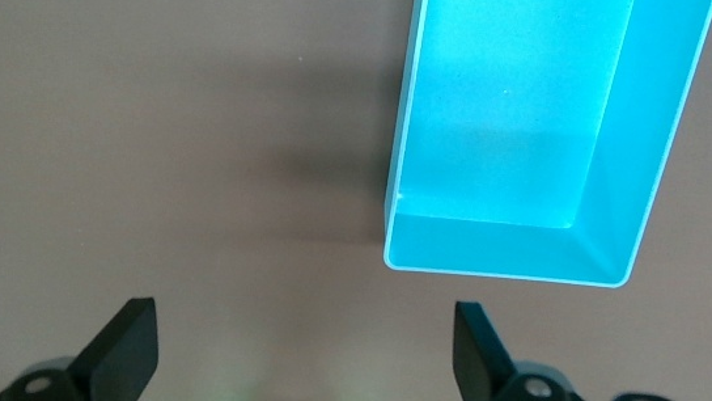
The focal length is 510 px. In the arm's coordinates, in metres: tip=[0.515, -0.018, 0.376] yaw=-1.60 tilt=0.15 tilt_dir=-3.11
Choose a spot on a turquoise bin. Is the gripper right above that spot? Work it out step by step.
Turquoise bin: pixel (676, 77)
Where the gripper would land: (325, 92)
Gap right in the picture ≈ 0.306 m
Gap up in the picture ≈ 0.027 m
Picture right, in the arm's axes = (cos(yaw), sin(yaw)) = (cos(-1.60), sin(-1.60)) = (-0.029, -1.000)
Picture up, in the arm's axes = (-sin(yaw), cos(yaw)) = (1.000, -0.029)
Move = gap right · picture right + gap up · picture up = 0.306 · (-0.029, -1.000) + 0.027 · (1.000, -0.029) = (0.018, -0.307) m
Goal = tip + move = (0.515, -0.018) + (0.018, -0.307) = (0.533, -0.325) m
Distance to move = √(0.018² + (-0.307)²) = 0.308 m
Lined up (within 0.02 m)? 0.308 ≥ 0.02, so no
